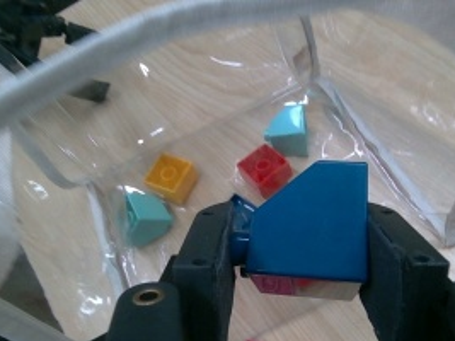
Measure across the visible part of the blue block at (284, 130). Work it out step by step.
True span ≈ 3.3 cm
Endpoints: (264, 132), (305, 130)
Apparent span = √((305 − 264)² + (132 − 130)²) = 41 px
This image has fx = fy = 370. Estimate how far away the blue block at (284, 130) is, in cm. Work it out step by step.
Depth = focal length × true span ÷ apparent span = 370 × 3.3 ÷ 41 = 29.8 cm
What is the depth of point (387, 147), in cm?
31.5
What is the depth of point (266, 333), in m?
0.260
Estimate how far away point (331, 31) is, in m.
0.391
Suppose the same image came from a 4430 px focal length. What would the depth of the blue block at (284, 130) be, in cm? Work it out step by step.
Depth = focal length × true span ÷ apparent span = 4430 × 3.3 ÷ 41 = 356.6 cm
